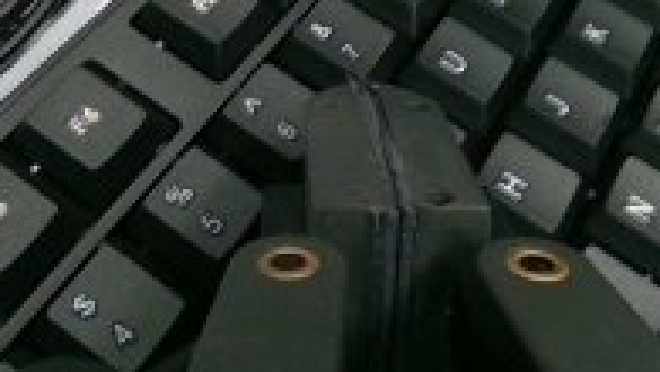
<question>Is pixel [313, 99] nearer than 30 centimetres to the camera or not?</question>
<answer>Yes</answer>
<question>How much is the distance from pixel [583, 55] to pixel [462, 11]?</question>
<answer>About 2.3 centimetres</answer>
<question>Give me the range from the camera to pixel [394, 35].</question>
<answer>About 12.5 centimetres</answer>
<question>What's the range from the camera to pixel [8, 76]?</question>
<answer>About 13.3 centimetres</answer>
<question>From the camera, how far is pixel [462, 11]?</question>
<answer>About 13.1 centimetres</answer>
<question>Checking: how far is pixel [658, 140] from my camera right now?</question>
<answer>About 12.7 centimetres</answer>
